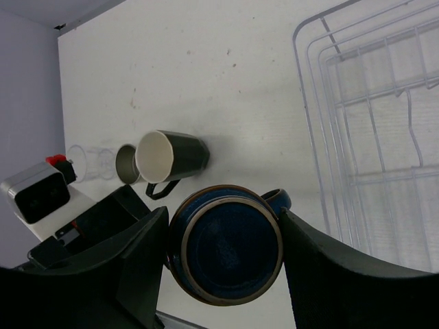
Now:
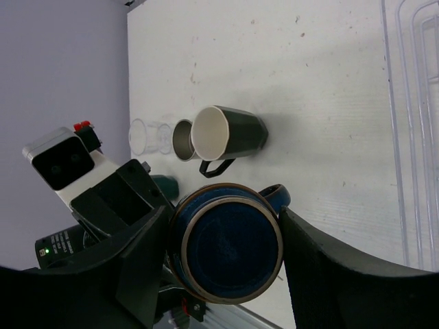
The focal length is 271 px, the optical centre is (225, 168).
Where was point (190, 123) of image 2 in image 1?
[133, 148]
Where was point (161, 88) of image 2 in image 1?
[99, 113]
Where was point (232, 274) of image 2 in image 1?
moved
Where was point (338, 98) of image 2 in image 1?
[268, 120]
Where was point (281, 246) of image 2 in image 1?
on the gripper
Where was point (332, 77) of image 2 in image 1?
[261, 103]
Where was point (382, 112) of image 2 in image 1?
[304, 131]
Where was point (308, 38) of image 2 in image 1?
[239, 69]
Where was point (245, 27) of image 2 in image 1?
[182, 56]
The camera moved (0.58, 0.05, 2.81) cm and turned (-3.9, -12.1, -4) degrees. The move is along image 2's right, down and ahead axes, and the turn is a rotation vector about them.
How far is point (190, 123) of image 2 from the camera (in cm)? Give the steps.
In image 1: (133, 148)
Lens distortion: small
Corrected for the turn = (133, 148) rotated by (3.9, 12.1, 4) degrees = (195, 126)
Parallax in x = 195 - 190 = 5 px, too small to triangulate
Estimated depth ~ 49.1 cm
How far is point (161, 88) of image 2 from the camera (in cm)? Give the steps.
In image 1: (99, 113)
Lens distortion: small
Corrected for the turn = (99, 113) rotated by (3.9, 12.1, 4) degrees = (166, 92)
Parallax in x = 166 - 161 = 5 px, too small to triangulate
Estimated depth ~ 68.5 cm
